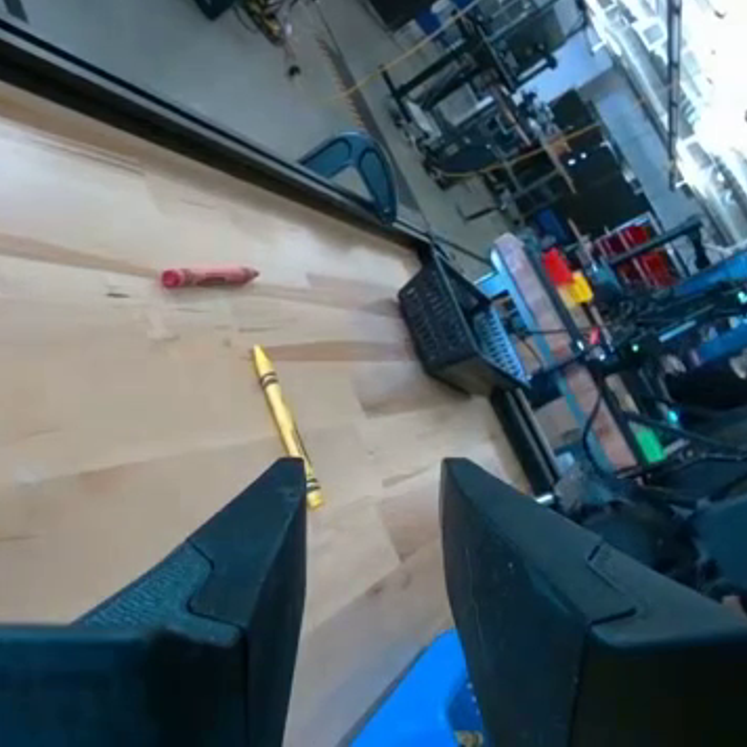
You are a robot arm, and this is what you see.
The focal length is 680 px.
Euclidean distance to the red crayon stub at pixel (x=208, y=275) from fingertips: 10.9 inches.
